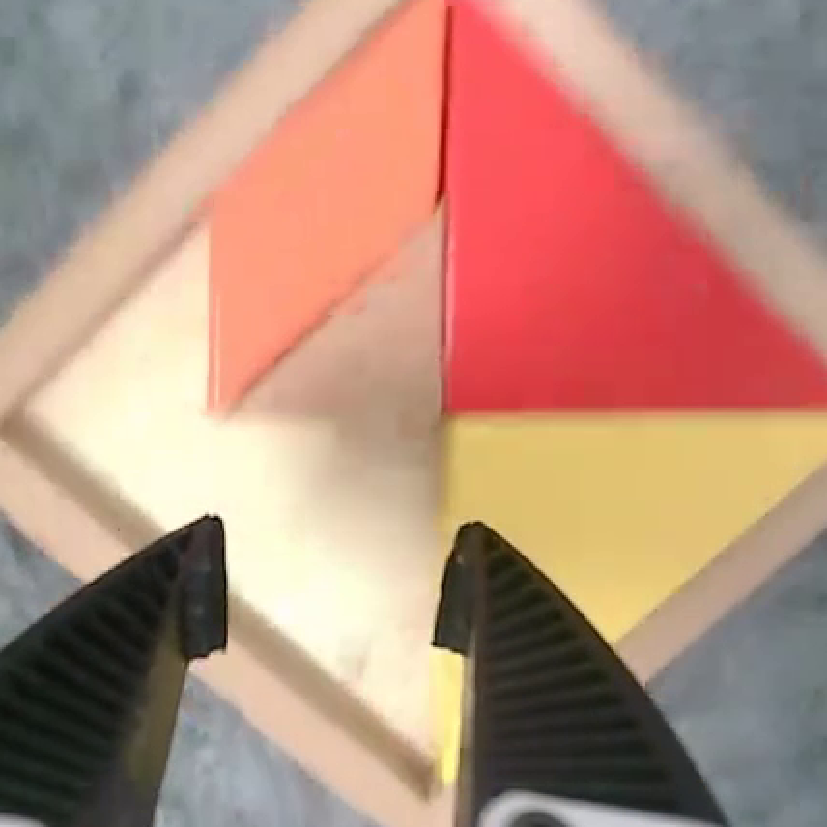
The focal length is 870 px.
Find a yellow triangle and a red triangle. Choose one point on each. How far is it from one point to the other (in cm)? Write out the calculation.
Yellow triangle: pixel (619, 505), depth ≈ 15.2 cm
Red triangle: pixel (590, 302), depth ≈ 14.6 cm
Gap across the image ≈ 3.5 cm
Depth gap = 15.2 - 14.6 = 0.6 cm
Total distance = √(gap across the image² + depth gap²) = √(3.5² + 0.6²) = 3.6 cm
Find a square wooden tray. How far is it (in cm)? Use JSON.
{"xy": [74, 426], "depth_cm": 15.2}
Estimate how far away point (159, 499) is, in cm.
15.5
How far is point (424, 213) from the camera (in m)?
0.145
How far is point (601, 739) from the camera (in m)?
0.086
